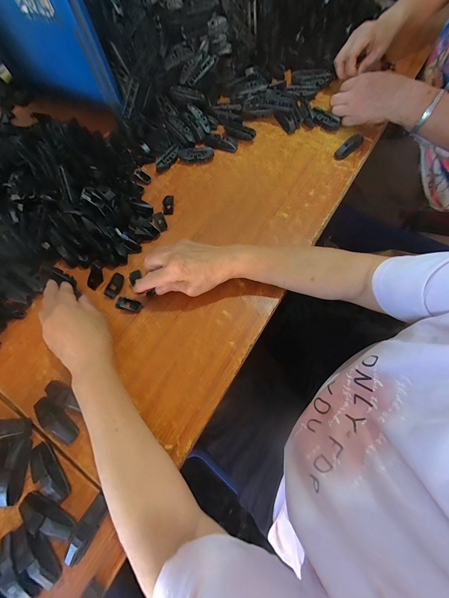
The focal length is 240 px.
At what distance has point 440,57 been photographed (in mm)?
591

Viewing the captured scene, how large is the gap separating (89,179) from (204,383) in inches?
16.06

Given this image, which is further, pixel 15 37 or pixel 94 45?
pixel 15 37

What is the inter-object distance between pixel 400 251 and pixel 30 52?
1145mm

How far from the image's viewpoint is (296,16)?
53.8cm

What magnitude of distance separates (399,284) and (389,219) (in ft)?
2.160

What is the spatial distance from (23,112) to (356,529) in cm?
96.1

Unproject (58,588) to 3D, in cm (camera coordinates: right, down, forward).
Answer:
(-18.7, 32.7, 27.2)

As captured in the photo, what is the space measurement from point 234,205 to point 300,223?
0.128m

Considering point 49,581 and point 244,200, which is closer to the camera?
point 49,581

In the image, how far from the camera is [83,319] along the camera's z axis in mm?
315

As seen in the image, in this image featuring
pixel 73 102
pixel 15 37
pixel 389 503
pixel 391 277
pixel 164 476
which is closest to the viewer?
pixel 389 503

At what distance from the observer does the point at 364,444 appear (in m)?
0.243

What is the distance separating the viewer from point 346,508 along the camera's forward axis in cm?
20.7

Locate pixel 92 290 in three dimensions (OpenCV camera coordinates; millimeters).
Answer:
(-220, -15, 403)

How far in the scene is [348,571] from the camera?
168mm

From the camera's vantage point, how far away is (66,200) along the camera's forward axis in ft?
1.385

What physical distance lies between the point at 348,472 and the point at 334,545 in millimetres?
60

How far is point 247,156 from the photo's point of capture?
50.1 cm

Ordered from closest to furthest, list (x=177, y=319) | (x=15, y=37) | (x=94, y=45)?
1. (x=177, y=319)
2. (x=94, y=45)
3. (x=15, y=37)

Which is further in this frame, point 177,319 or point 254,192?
point 254,192

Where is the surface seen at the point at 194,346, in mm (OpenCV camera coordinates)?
(-44, 71, 362)

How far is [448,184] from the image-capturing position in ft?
1.929
